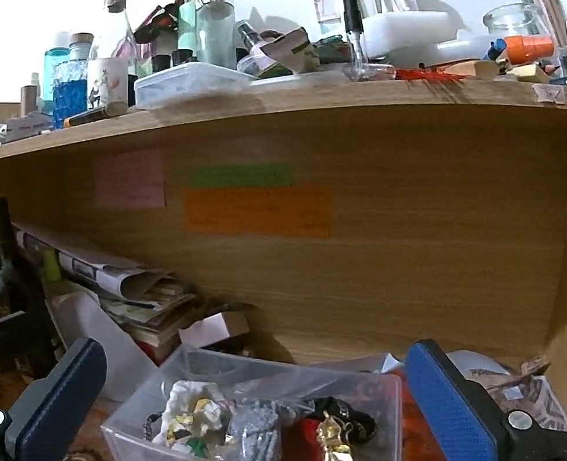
- how far apart the spot at pixel <551, 318> and the wooden shelf at <323, 107>
(Unit: cm)
- around 41.8 cm
